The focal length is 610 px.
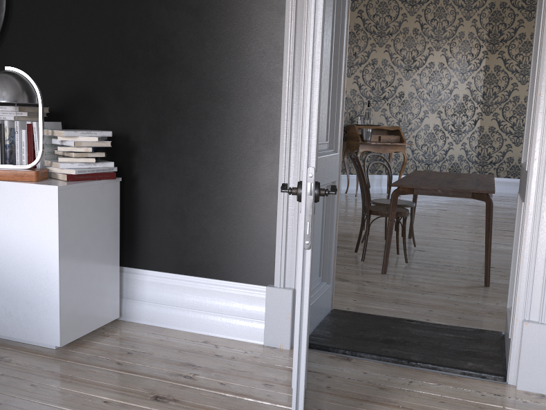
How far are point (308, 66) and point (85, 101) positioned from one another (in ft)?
6.53

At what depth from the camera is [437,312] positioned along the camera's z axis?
13.7ft

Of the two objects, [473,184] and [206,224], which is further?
[473,184]

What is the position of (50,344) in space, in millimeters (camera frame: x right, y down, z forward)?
(-1162, 728, 3148)

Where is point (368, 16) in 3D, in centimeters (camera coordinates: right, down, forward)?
(163, -322, 1061)

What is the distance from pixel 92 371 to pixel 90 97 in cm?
163

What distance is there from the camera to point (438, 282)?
16.3ft

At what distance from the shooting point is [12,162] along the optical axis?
3.46 meters

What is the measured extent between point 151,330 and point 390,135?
25.6 feet

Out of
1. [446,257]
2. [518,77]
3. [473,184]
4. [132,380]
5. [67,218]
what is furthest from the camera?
[518,77]

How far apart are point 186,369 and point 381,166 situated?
851cm

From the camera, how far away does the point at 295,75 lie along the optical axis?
3210mm

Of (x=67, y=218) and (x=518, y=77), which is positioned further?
(x=518, y=77)

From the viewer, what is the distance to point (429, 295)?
15.0 feet

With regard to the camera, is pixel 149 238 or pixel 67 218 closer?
pixel 67 218

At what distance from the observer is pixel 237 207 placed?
3.42 metres

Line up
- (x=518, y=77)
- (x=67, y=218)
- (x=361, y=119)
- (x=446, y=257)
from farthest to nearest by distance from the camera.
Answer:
1. (x=518, y=77)
2. (x=361, y=119)
3. (x=446, y=257)
4. (x=67, y=218)

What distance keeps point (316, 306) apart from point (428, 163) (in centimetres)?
819

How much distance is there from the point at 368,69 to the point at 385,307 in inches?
285

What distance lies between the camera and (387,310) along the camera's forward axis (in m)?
4.16

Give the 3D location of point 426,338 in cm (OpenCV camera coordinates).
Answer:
(89, 77, 356)

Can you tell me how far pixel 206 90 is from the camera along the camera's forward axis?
3.40 metres

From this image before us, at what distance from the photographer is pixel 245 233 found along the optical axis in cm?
342
